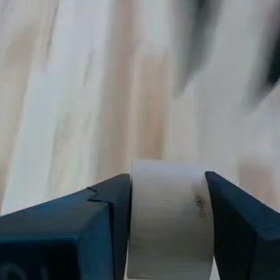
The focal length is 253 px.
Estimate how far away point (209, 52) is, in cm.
35.8
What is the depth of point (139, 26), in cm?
36.2
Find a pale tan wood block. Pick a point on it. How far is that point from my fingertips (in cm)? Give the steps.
Where the fingertips would meet: pixel (165, 186), depth ≈ 11.0 cm
Pale tan wood block: pixel (168, 217), depth ≈ 8.8 cm
Forward = object depth − fingertip depth = 8.8 − 11.0 = -2.2 cm
Right of the fingertips ≈ -0.1 cm
Down from the fingertips ≈ 0.7 cm
Distance = √(forward² + right² + down²) = √((-2.2)² + (-0.1)² + 0.7²) = 2.3 cm
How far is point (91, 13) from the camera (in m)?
0.362
